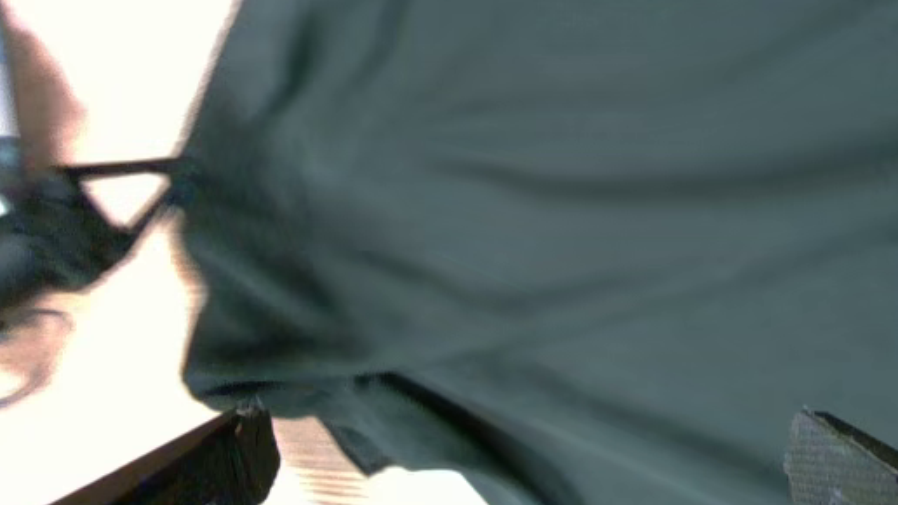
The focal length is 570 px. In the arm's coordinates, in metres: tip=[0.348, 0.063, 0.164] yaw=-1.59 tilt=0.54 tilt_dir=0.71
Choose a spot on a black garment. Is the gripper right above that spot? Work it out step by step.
Black garment: pixel (611, 213)
Going straight down, the gripper lands at: (675, 292)
Offset right in the image ≈ -0.030 m
Offset up in the image ≈ 0.035 m
Image right, in the arm's axes = (cos(yaw), sin(yaw)) = (cos(-1.59), sin(-1.59)) = (-0.019, -1.000)
Image up, in the arm's axes = (-sin(yaw), cos(yaw)) = (1.000, -0.019)
Move = offset right × image right + offset up × image up = -0.030 × (-0.019, -1.000) + 0.035 × (1.000, -0.019) = (0.036, 0.029) m
New position = tip + move = (0.348, 0.063) + (0.036, 0.029) = (0.384, 0.092) m
Length of the move = √(0.036² + 0.029²) = 0.046 m
Lined up (within 0.02 m)? 0.046 ≥ 0.02, so no
